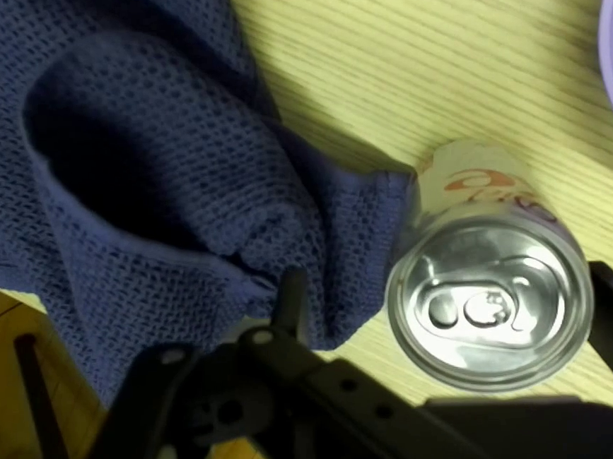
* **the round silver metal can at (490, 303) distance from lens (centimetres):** 14
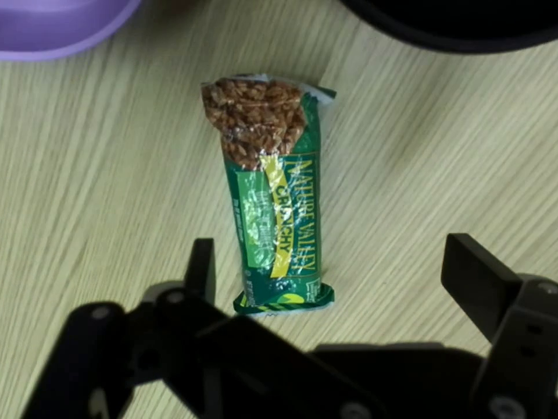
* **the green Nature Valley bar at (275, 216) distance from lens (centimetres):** 20
